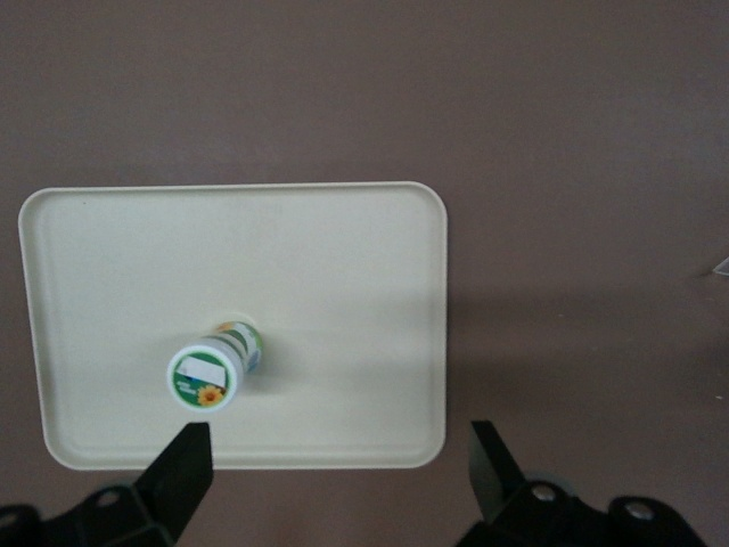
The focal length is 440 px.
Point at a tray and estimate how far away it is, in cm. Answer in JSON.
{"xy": [342, 262], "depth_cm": 40.2}
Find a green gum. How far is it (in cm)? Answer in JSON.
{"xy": [205, 375], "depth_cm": 32.9}
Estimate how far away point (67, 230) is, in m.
0.40
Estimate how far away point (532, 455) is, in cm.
42.7
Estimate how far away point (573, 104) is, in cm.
38.3
